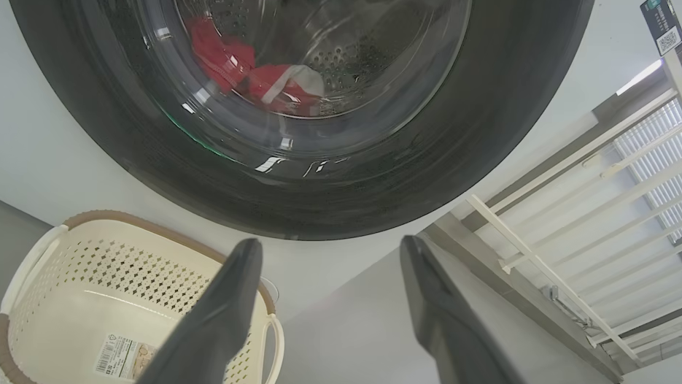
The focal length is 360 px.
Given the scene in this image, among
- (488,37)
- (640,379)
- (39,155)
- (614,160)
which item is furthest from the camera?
(640,379)

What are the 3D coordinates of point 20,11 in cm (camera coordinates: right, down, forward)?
(-26.6, -15.0, 26.8)

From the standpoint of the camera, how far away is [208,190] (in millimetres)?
378

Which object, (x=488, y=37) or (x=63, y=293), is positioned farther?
(x=63, y=293)

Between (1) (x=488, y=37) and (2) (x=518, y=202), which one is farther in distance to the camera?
(2) (x=518, y=202)

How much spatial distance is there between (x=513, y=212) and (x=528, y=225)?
11.6 centimetres

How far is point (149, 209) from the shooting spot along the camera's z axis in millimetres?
444

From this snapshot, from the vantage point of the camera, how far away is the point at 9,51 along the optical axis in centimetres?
31.5

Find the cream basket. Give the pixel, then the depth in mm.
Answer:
(53,314), 419 mm

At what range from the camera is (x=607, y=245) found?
175.0 cm

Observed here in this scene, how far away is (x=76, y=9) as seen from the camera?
0.910ft

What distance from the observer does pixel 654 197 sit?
1.561 meters

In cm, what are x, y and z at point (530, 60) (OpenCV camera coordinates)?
(16.4, -11.3, 30.3)

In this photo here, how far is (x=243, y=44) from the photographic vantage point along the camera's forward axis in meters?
0.411

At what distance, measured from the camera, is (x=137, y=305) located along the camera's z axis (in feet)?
1.644

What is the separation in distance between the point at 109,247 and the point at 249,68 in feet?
0.967

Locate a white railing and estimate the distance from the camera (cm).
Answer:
[593, 226], 168.3 cm

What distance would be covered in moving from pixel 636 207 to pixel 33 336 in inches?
82.94

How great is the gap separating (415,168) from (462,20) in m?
0.145
